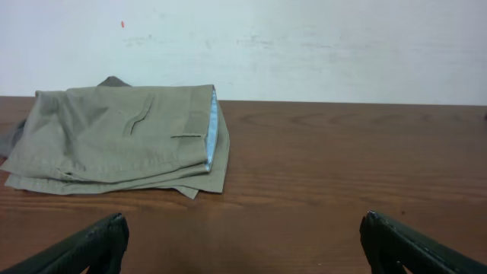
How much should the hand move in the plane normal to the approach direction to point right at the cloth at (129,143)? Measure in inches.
Left by 6.5 in / down by 3.6 in
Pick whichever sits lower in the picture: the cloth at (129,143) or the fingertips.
The fingertips
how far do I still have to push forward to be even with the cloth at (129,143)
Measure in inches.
About 9.5 in
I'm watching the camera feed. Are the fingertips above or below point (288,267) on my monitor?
Above
